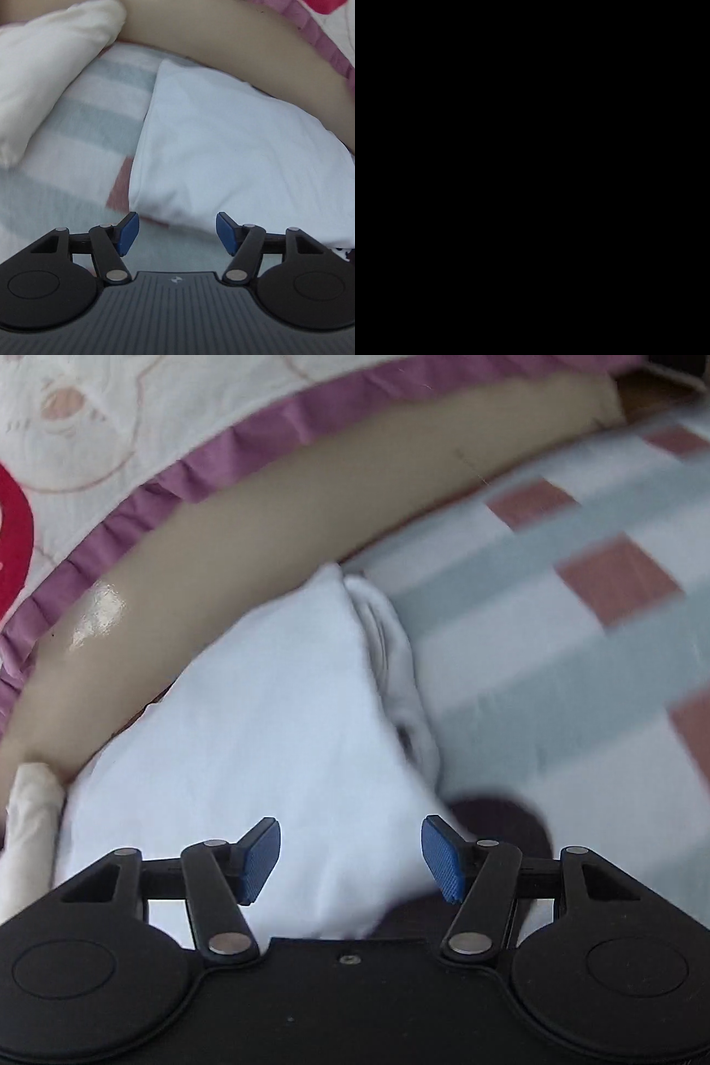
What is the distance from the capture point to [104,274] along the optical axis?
2.41 inches

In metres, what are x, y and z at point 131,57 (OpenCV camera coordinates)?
(-0.092, -0.237, 0.345)

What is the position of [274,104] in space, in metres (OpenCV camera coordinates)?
(0.206, -0.153, 0.380)

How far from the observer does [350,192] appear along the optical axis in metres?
0.32

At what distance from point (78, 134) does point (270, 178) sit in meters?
0.26

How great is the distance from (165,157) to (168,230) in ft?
0.26

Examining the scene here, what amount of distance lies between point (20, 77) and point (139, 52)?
0.915ft

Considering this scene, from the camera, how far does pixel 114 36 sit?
1.047ft

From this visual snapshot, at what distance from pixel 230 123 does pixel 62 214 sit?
0.25 m

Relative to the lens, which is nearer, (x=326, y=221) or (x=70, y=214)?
(x=70, y=214)

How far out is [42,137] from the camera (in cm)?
21.0

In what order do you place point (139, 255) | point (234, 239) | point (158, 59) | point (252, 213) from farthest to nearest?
point (158, 59) → point (252, 213) → point (139, 255) → point (234, 239)

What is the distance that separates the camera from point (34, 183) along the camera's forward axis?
181 millimetres

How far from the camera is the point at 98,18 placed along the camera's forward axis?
26.5cm

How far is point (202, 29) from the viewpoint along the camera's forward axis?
0.34 m

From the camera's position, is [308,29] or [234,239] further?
[308,29]

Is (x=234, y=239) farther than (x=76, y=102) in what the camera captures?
No

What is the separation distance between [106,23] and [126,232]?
1.199ft

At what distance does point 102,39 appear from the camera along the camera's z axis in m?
0.28

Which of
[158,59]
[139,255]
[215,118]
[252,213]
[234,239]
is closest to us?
[234,239]

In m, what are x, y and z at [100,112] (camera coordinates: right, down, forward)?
(-0.104, -0.088, 0.255)

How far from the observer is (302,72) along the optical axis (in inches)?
14.04

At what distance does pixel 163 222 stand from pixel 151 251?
3.2 cm
